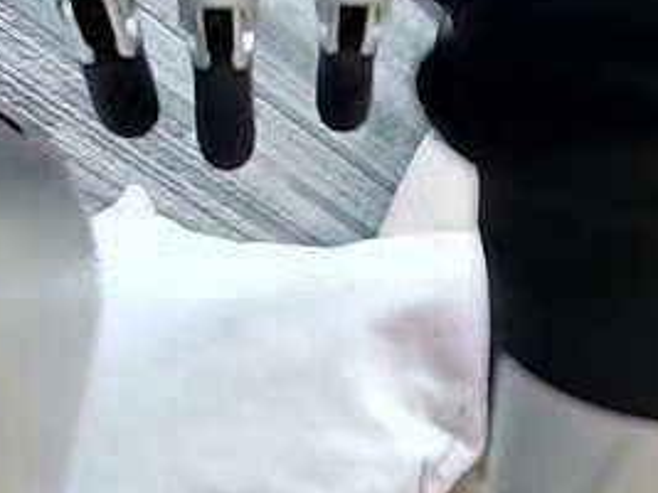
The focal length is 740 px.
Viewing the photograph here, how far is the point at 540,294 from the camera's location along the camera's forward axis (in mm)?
62

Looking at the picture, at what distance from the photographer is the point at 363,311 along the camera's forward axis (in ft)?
1.11

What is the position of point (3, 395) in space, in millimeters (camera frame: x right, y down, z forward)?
(-59, 27, 132)

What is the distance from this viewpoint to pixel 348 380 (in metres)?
0.33

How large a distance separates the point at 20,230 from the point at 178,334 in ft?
0.79

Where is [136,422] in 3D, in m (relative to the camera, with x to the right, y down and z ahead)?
(-0.092, 0.084, 0.351)

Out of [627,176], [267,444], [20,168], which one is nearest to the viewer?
[627,176]

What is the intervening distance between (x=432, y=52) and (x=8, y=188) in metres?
0.09

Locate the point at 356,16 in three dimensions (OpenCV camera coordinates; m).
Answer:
(0.006, -0.048, 0.158)

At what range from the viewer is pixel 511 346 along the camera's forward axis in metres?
0.07

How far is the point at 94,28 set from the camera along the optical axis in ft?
0.50

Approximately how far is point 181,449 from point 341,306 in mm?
97

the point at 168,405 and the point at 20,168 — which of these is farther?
the point at 168,405

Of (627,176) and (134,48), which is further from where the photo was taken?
(134,48)

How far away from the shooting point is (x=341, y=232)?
71.1cm

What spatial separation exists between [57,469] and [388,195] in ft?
1.95

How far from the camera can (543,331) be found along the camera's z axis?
6.3 centimetres

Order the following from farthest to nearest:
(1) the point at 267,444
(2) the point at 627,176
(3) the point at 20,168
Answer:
1. (1) the point at 267,444
2. (3) the point at 20,168
3. (2) the point at 627,176

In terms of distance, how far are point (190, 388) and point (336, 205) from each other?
0.38m

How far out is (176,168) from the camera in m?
0.63

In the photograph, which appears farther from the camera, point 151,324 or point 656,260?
point 151,324

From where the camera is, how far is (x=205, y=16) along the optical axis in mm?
157

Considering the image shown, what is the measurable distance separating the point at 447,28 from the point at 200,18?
10.7 cm
